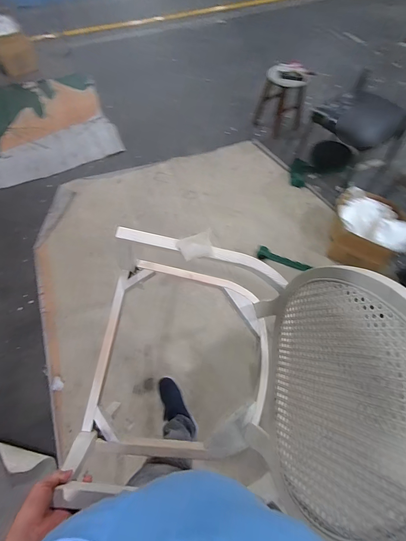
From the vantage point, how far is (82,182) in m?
2.08

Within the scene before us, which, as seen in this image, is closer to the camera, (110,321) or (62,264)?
(110,321)

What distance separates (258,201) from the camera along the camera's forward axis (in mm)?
1960

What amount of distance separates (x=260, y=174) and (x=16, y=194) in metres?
1.90

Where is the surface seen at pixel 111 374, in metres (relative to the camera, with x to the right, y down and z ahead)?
(-0.445, 0.496, 1.379)

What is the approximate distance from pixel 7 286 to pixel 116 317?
4.052ft

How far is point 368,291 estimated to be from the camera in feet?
1.52

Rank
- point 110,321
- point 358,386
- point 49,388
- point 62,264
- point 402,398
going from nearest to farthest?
1. point 402,398
2. point 358,386
3. point 110,321
4. point 49,388
5. point 62,264

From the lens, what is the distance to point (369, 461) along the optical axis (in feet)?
1.43

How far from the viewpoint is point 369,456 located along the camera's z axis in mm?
438

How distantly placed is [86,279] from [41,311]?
297mm

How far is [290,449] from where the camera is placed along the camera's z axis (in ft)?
1.96

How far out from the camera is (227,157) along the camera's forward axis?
2115 millimetres

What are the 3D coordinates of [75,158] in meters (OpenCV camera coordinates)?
(-1.003, -0.887, 2.074)

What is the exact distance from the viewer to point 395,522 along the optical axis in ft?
1.25

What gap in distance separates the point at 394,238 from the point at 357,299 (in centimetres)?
123.2

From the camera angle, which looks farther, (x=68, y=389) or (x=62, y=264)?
(x=62, y=264)

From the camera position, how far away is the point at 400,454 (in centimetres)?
40.1

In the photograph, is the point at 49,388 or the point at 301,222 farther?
the point at 301,222

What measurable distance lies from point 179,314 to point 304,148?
1.56 metres

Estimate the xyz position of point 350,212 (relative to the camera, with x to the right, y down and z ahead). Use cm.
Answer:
(84.1, -33.8, 156.9)

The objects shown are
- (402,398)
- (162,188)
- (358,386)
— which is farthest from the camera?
(162,188)

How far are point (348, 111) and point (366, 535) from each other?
1753 millimetres
